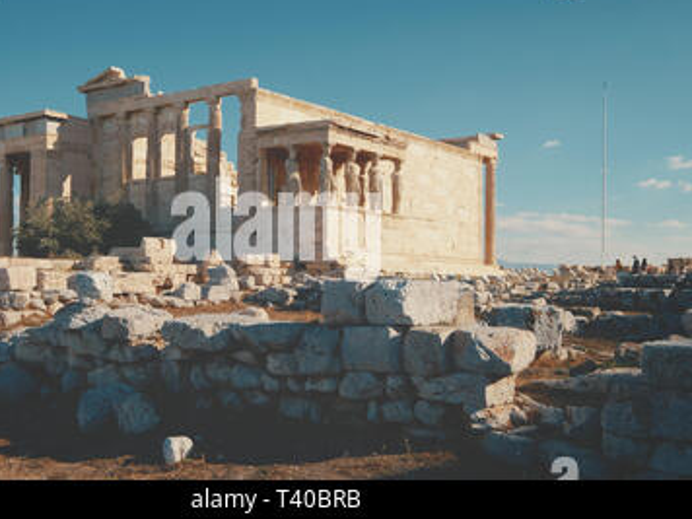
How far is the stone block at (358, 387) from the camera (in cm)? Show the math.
Edge pixels: (338, 387), (383, 387)
Real span ≈ 36.9 cm
Span in the image = 383 - 338 = 45 px
Focal length ≈ 690 px
Distance from the camera = focal length × real span / span in the image = 690 × 36.9 / 45 = 565.8 cm
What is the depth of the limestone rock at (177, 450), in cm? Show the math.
Edge pixels: (161, 447), (193, 447)
Real span ≈ 24.6 cm
Span in the image = 193 - 161 = 32 px
Distance from the camera = focal length × real span / span in the image = 690 × 24.6 / 32 = 530.4 cm
